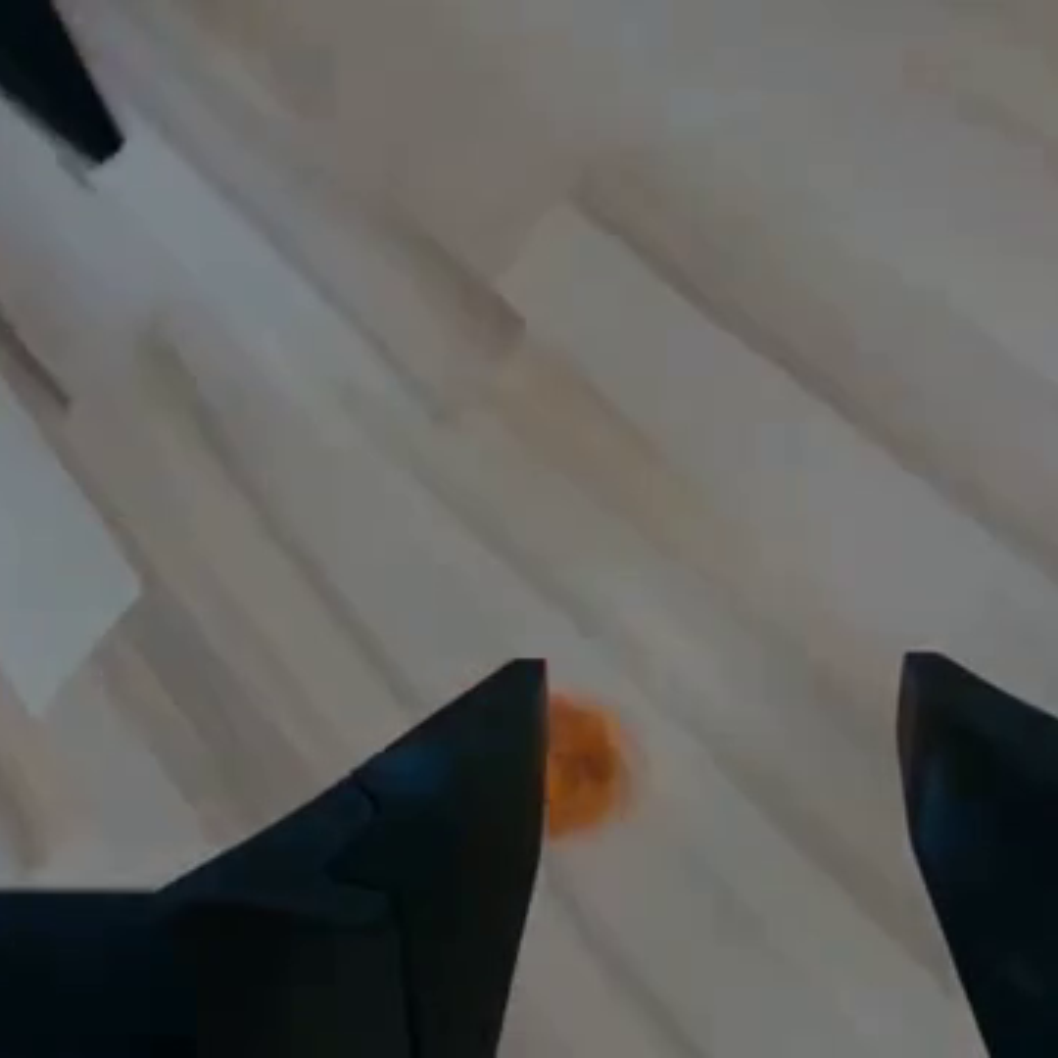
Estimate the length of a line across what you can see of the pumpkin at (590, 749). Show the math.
True span ≈ 2.2 cm
Endpoints: (590, 700), (590, 830)
Span in pixels = 830 - 700 = 130 px
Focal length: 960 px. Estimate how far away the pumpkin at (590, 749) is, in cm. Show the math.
Distance = focal length · true span / span in pixels = 960 · 2.2 / 130 = 16.2 cm
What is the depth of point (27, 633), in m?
0.223
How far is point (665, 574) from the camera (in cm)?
17.3
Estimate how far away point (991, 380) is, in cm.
16.1
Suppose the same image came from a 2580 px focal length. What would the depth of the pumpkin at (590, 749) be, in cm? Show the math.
Distance = focal length · true span / span in pixels = 2580 · 2.2 / 130 = 43.7 cm
